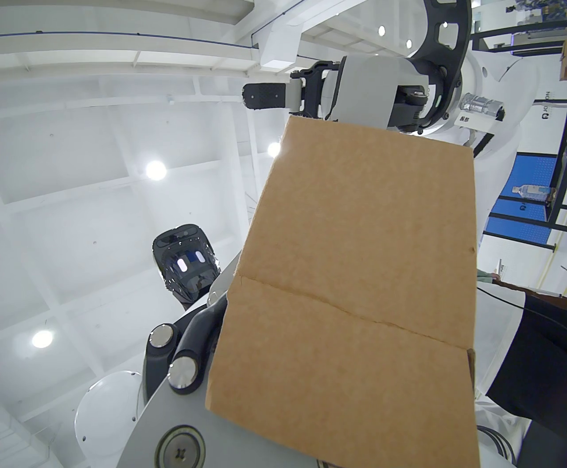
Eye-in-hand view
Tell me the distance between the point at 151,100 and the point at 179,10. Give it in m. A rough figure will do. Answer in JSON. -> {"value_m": 1.9}
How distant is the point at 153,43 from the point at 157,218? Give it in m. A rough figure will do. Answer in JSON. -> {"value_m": 3.7}
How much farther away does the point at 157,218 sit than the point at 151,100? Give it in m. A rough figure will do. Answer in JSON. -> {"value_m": 0.8}
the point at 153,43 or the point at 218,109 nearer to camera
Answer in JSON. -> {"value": "point at 153,43"}
